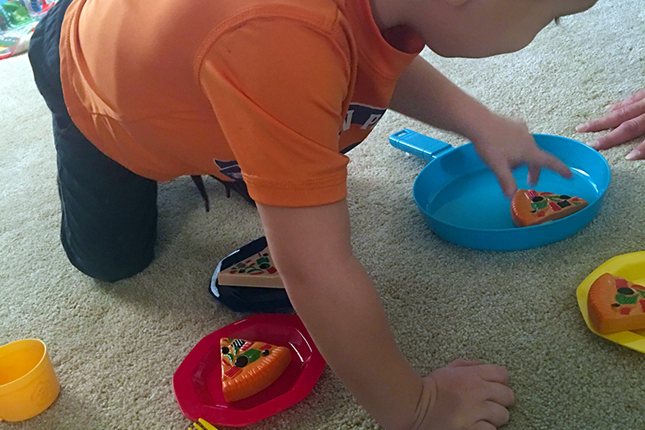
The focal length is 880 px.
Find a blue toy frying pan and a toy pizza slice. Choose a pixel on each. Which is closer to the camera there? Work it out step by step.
Blue toy frying pan: at (483, 198), depth ≈ 80.7 cm
Toy pizza slice: at (542, 206), depth ≈ 73.2 cm
Depths: 73.2 < 80.7
Closer: toy pizza slice
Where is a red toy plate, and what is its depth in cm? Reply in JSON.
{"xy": [267, 400], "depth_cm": 64.2}
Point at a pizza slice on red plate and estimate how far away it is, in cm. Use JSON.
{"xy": [250, 366], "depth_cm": 64.3}
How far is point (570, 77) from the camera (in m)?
0.969
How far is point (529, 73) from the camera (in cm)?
99.7
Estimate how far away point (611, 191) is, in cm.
76.9
